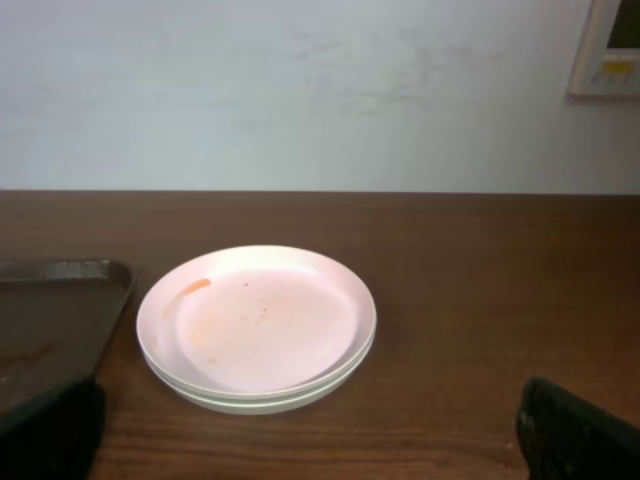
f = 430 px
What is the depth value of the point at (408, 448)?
roughly 27.1 cm
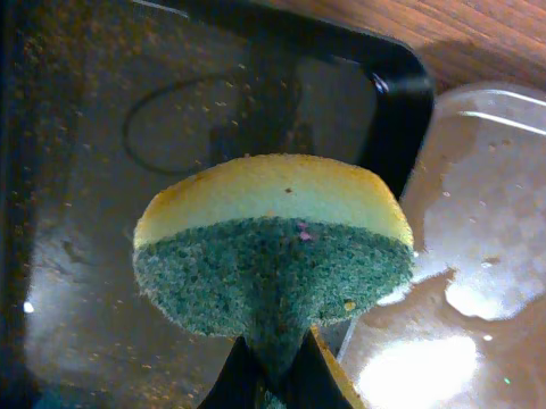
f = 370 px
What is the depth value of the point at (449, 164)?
roughly 18.5 cm
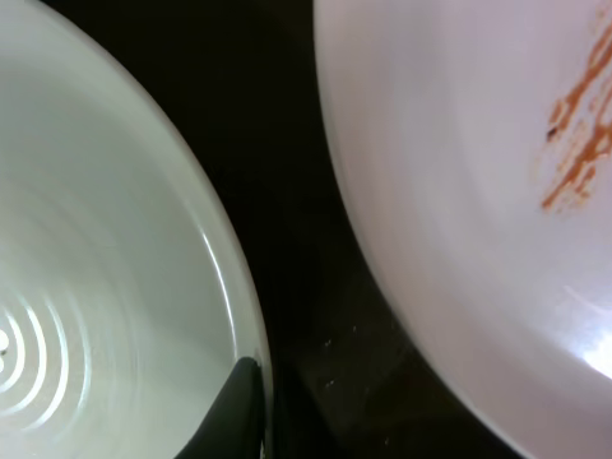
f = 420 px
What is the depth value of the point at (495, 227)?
roughly 9.3 cm
